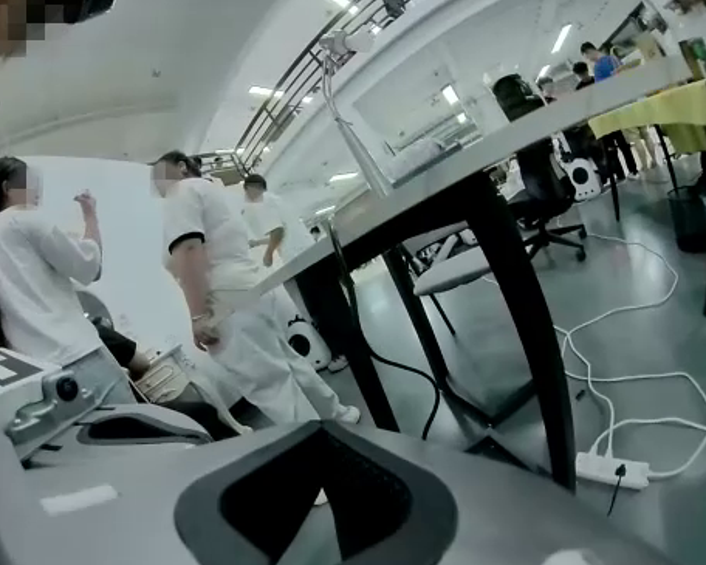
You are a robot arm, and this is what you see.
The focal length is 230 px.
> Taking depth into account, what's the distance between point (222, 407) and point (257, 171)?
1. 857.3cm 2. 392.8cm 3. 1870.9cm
2
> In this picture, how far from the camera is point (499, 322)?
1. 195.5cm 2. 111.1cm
2
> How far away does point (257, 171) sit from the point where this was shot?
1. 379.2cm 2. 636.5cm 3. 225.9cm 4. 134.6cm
1
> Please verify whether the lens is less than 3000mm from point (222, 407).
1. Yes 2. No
1
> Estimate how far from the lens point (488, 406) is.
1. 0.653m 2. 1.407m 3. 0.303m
1
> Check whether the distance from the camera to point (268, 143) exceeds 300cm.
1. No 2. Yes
2
